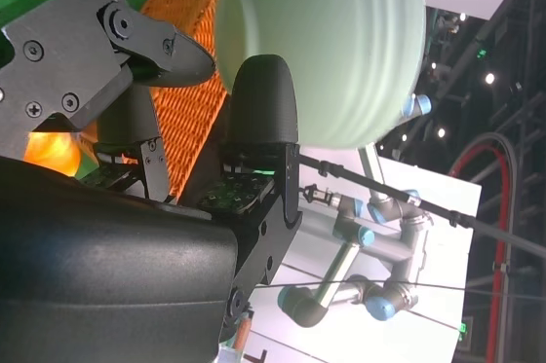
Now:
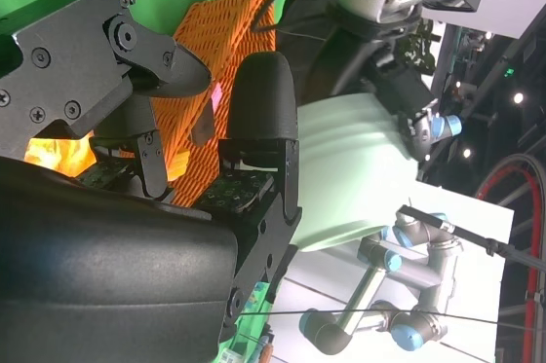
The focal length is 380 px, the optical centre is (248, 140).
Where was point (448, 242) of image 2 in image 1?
[420, 217]
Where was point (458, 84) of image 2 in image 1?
[434, 65]
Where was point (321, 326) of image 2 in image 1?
[298, 301]
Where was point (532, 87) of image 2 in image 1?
[503, 67]
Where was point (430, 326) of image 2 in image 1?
[402, 297]
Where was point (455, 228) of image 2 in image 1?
[422, 201]
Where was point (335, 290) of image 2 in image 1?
[312, 266]
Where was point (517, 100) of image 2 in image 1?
[488, 81]
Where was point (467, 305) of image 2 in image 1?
[436, 274]
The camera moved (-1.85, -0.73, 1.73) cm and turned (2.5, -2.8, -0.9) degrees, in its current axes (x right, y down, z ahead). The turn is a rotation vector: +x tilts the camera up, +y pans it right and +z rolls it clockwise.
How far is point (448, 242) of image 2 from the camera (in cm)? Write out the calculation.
In image 1: (420, 217)
Lens distortion: small
With the camera's turn undone = (420, 217) rotated by (-2.5, 2.8, 0.9) degrees = (443, 239)
Parallax in x = 443 - 448 = -5 px, too small to triangulate
Estimated depth ≈ 159.1 cm
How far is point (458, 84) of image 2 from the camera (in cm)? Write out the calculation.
In image 1: (434, 65)
Lens distortion: small
With the camera's turn undone = (434, 65) rotated by (-2.5, 2.8, 0.9) degrees = (457, 84)
Parallax in x = 457 - 458 = -1 px, too small to triangulate
Estimated depth ≈ 471.9 cm
